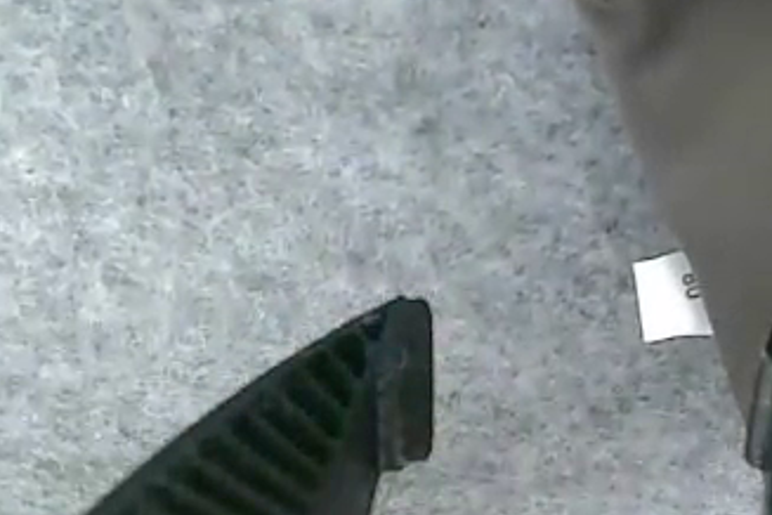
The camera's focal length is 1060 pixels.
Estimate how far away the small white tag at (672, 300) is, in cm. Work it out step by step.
Physical size ≈ 1.4 cm
Edges: (666, 256), (677, 336)
Size in pixels = sqrt((677 - 666)^2 + (336 - 256)^2) = 81 px
Depth = focal length * physical size / size in pixels = 1060 * 1.4 / 81 = 18.3 cm
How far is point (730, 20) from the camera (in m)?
0.140
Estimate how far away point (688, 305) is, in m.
0.173
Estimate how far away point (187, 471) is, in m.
0.098
